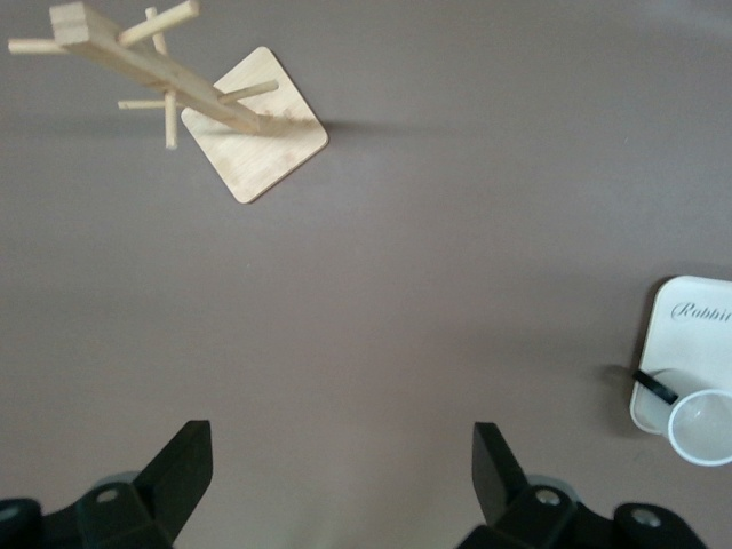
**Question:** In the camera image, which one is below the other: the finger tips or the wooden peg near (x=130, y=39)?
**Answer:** the finger tips

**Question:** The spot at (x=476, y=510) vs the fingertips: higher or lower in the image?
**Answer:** lower

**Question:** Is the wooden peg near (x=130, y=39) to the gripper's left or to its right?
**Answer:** left

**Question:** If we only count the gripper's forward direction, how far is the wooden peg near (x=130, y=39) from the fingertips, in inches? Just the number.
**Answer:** 7.0

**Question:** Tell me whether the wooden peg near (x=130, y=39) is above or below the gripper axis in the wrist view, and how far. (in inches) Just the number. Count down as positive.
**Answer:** -8.8

